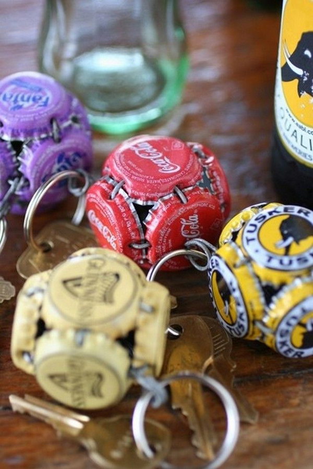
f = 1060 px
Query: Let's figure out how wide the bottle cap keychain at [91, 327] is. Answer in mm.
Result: 48 mm
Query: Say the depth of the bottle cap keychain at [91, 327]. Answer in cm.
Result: 32.2 cm
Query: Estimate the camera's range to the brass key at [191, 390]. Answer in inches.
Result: 13.8 in
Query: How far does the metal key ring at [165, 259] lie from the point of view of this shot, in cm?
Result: 36.7 cm
